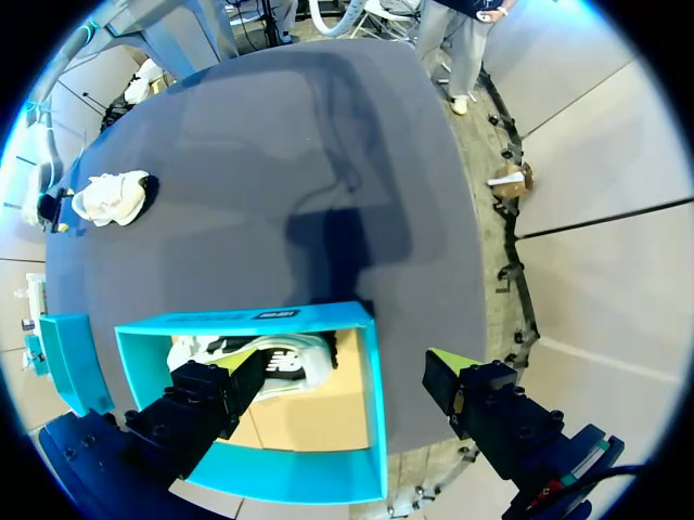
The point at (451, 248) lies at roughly 36 cm from the camera.
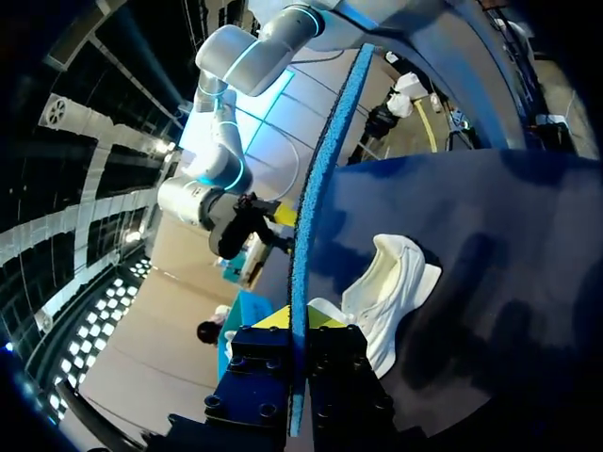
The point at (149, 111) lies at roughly 331 cm from the camera.
